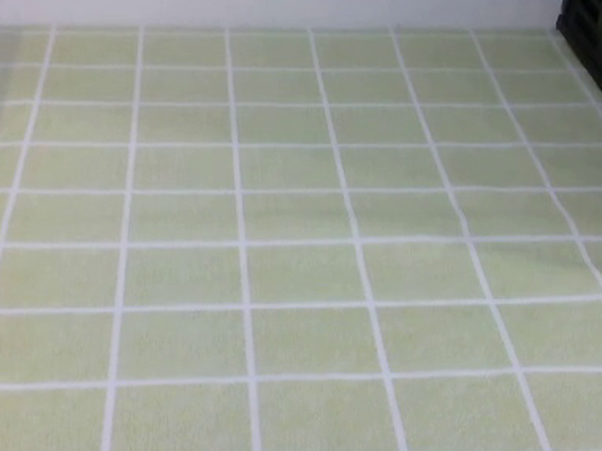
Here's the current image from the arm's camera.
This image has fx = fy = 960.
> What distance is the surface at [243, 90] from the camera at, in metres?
Approximately 0.528 metres.
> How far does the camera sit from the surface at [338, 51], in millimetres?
Looks like 575 millimetres.
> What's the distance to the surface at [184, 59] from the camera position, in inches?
Depth: 21.8 inches.
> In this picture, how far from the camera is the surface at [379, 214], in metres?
That's 0.436 metres.
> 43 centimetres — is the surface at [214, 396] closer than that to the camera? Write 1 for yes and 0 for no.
1
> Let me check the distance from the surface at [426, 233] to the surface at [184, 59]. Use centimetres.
Somewhere around 20.2 centimetres.
